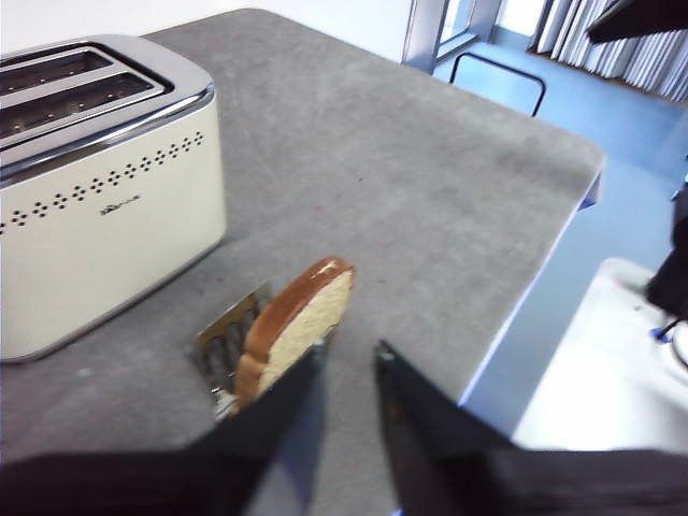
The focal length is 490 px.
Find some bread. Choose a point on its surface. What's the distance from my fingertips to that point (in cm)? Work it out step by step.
Where the fingertips would meet: at (351, 357), depth ≈ 13.3 cm
Bread: at (312, 305), depth ≈ 31.3 cm
Forward = object depth - fingertip depth = 31.3 - 13.3 = 18.0 cm
Right of the fingertips ≈ -2.5 cm
Down from the fingertips ≈ 0.4 cm
Total distance = √(forward² + right² + down²) = √(18.0² + (-2.5)² + 0.4²) = 18.2 cm
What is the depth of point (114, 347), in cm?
41.9
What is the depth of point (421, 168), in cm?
68.6
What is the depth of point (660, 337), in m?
0.509
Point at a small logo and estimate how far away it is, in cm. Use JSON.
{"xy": [109, 209], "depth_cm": 36.2}
